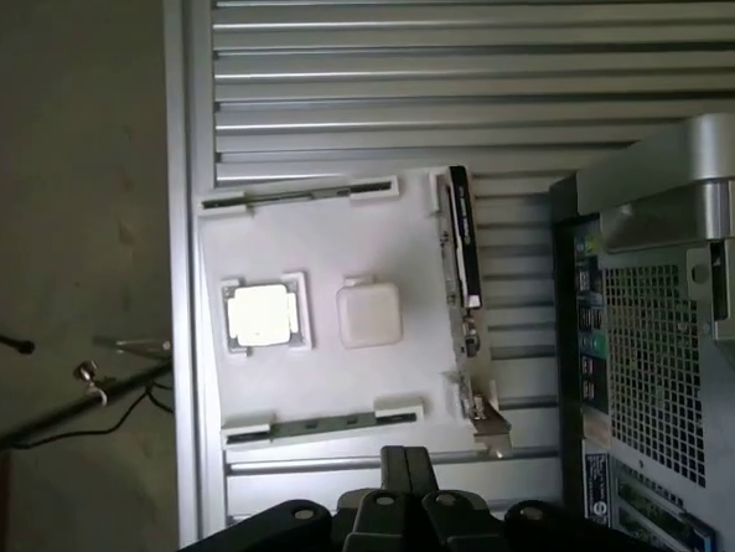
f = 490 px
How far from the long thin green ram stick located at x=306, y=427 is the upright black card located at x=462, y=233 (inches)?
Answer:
7.0 inches
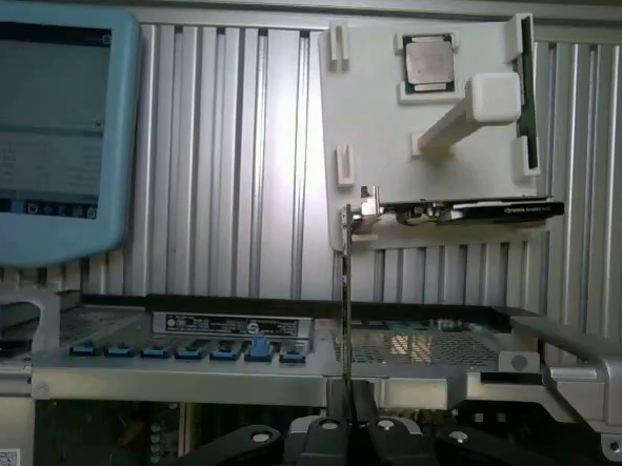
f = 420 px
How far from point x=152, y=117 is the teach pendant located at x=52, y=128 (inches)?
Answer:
3.2 inches
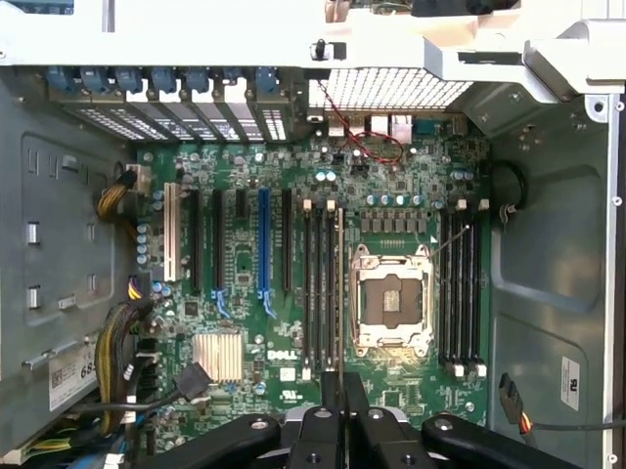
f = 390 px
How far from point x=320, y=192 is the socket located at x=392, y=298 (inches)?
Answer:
4.7 inches
